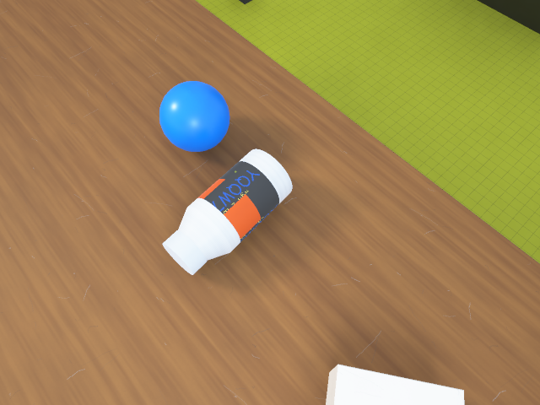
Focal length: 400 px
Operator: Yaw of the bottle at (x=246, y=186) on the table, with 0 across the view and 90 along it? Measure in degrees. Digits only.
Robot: 49
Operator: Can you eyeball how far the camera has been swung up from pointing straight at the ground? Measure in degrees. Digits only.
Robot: 29
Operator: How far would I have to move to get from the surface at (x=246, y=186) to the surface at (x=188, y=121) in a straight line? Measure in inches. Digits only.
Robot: 3
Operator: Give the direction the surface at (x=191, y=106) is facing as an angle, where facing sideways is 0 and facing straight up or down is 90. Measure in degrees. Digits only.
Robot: 64
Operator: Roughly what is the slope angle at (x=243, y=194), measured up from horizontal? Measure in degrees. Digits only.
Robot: 20
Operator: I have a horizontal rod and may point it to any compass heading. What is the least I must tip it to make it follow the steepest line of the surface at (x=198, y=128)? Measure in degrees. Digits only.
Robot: 61
